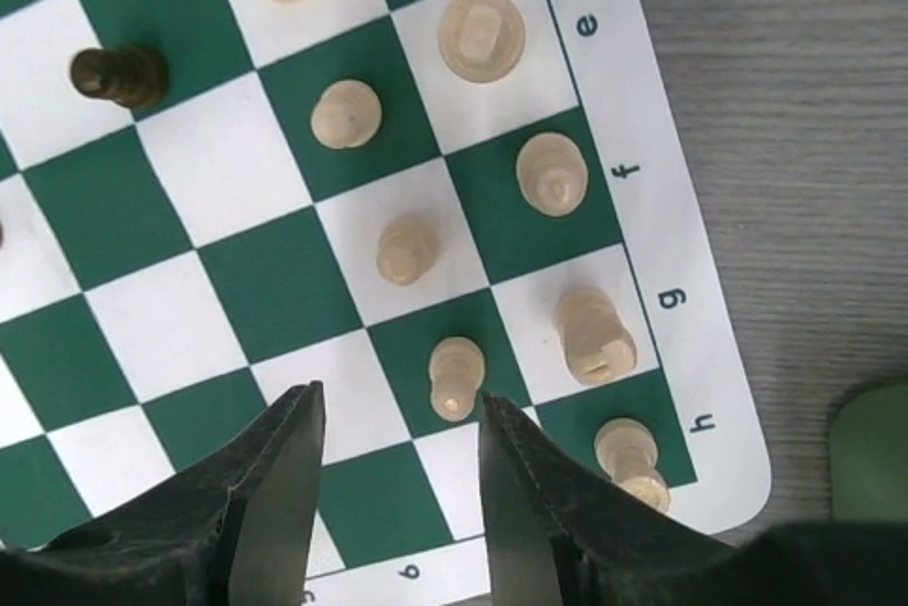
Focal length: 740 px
Prompt: To reach the dark pawn at (130, 76), which vertical direction in the picture must the green-and-white checkered board at (179, 275) travel?
Response: up

Prompt: Which way sideways should the green-and-white checkered board at (179, 275) move so that it sits halfway across the photo horizontally?
Response: right

Prompt: Check this for me: is the dark pawn at (130, 76) narrower than 3 cm? (Y/N)
Response: Y

Prompt: To be horizontally centred in the wrist-camera photo, does the dark pawn at (130, 76) need to move right or left?
Response: right

